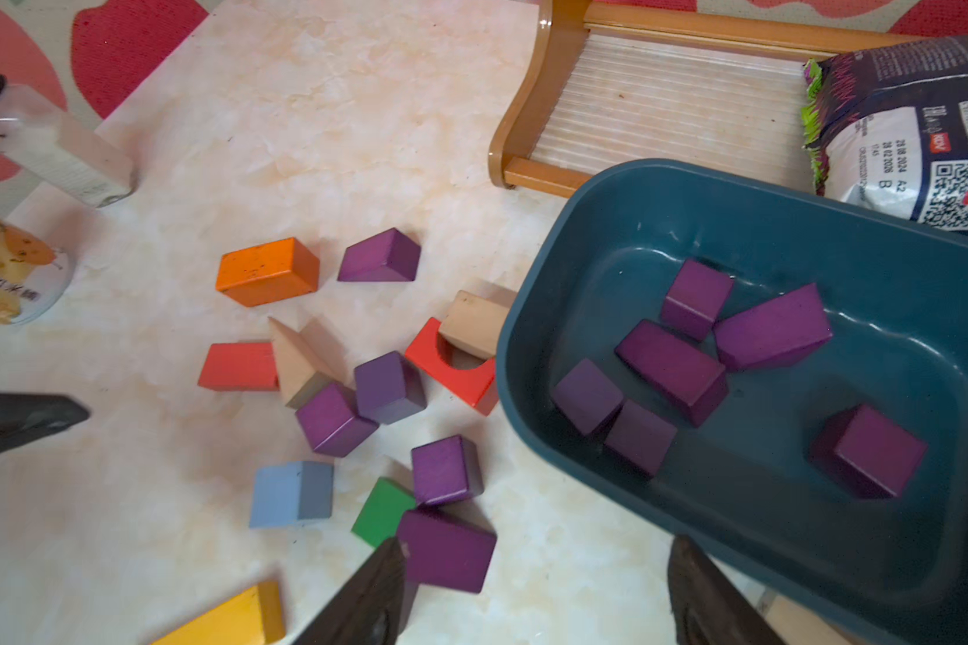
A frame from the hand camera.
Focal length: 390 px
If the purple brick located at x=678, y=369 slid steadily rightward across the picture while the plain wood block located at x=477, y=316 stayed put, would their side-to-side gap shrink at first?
No.
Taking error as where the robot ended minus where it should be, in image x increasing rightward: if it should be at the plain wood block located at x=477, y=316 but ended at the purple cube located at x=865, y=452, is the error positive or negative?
Positive.
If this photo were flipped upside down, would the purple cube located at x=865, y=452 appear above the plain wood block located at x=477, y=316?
Yes.
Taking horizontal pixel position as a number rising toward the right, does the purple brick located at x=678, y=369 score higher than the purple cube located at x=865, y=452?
No.
